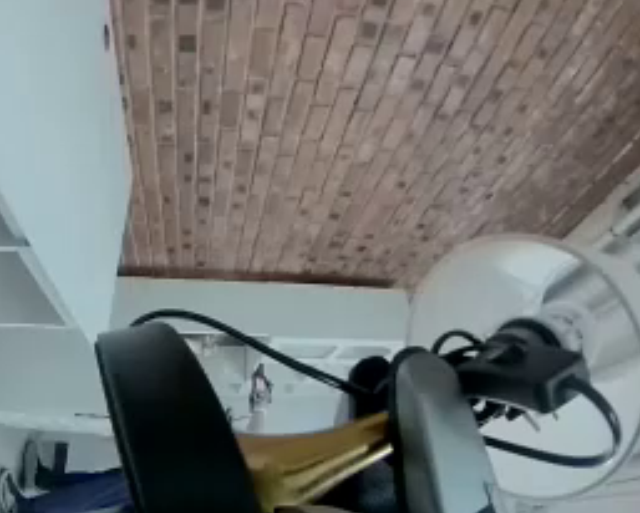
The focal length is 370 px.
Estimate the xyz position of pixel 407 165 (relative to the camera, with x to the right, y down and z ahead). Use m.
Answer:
(0.285, -0.295, 1.269)

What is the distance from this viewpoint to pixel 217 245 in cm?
146.7

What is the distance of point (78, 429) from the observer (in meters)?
1.266

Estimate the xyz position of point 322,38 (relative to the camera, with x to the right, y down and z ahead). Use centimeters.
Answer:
(2.5, -51.9, 88.1)

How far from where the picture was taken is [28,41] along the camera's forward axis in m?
0.357

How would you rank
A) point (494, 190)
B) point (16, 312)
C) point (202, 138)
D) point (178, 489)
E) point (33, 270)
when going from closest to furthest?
point (178, 489) < point (33, 270) < point (16, 312) < point (202, 138) < point (494, 190)

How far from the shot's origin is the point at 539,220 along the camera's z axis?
1594mm

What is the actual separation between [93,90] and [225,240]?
85.6 cm

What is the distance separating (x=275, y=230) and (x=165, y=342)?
1358mm

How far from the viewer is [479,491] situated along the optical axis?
117 millimetres

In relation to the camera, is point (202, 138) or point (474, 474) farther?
point (202, 138)

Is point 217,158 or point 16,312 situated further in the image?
point 217,158

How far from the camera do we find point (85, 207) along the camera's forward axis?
0.634 m

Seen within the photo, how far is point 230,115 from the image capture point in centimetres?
101.0

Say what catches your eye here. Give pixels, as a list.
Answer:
- brass stem [317,454]

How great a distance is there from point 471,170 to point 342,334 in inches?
31.71

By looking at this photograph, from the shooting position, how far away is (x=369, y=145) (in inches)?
46.38

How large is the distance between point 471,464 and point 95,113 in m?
0.826
